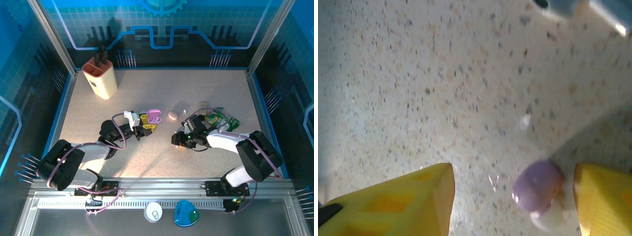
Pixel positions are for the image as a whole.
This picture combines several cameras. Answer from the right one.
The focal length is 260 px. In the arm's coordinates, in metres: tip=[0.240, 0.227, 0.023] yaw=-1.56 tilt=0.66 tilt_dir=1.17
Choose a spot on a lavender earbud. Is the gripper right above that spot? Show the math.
Lavender earbud: pixel (537, 185)
Where the gripper would land: (528, 164)
Error right in the picture ≈ 0.006 m
Error up in the picture ≈ -0.005 m
Picture right, in the arm's axes = (cos(yaw), sin(yaw)) = (cos(-1.56), sin(-1.56)) = (0.011, -1.000)
Picture up, in the arm's axes = (-sin(yaw), cos(yaw)) = (1.000, 0.011)
Move = error right · picture right + error up · picture up = 0.006 · (0.011, -1.000) + (-0.005) · (1.000, 0.011) = (-0.005, -0.006) m
Goal = tip + move = (0.240, 0.227) + (-0.005, -0.006) = (0.235, 0.221) m
Length of the move = √((-0.005)² + (-0.006)²) = 0.008 m
Lined up (within 0.02 m)? 0.008 < 0.02, so yes
